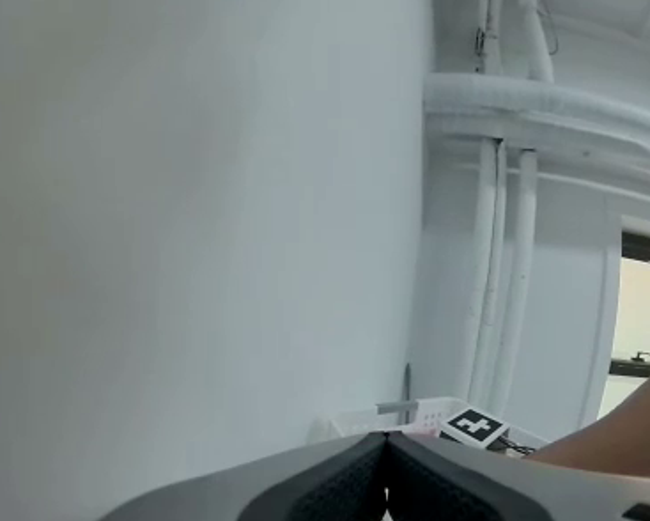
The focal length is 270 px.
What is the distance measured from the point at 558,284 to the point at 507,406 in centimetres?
66.6

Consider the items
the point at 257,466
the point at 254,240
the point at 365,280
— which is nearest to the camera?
the point at 257,466

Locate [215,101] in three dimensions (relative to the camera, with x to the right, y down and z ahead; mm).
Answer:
(-83, -116, 186)

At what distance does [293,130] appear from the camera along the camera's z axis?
0.279 meters

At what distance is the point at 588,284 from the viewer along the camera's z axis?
91.0 cm

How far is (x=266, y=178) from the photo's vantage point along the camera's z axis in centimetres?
25.2

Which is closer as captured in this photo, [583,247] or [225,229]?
[225,229]

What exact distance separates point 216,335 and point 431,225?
123.4 cm

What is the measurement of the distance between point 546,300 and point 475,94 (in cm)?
97.5

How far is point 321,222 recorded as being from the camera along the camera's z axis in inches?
14.04

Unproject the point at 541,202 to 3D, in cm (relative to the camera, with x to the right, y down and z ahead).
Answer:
(103.0, -32.3, 104.2)

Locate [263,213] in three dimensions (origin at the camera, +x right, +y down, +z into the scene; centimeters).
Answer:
(-5.7, -4.4, 25.2)

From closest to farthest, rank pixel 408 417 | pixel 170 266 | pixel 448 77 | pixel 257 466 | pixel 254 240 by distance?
pixel 257 466 → pixel 170 266 → pixel 254 240 → pixel 408 417 → pixel 448 77

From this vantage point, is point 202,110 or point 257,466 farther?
point 202,110

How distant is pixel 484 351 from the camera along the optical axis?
94.3cm

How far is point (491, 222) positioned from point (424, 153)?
1.427 ft

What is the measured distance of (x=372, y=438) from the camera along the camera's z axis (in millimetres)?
87

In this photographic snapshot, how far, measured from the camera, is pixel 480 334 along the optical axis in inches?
37.96

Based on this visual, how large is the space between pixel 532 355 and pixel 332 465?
1.376 m

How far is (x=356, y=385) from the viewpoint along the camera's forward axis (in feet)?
1.816

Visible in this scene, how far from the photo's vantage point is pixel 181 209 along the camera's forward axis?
176 millimetres

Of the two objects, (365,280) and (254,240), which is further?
(365,280)

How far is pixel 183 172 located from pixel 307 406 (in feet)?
1.082
